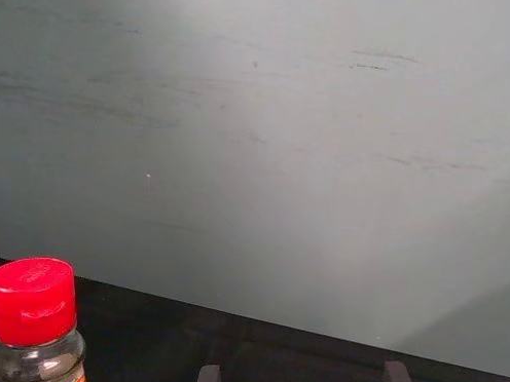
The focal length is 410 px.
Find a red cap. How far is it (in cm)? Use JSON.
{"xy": [31, 291], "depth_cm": 14.8}
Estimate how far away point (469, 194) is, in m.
0.633
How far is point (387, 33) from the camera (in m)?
0.577
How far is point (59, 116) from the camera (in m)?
0.732
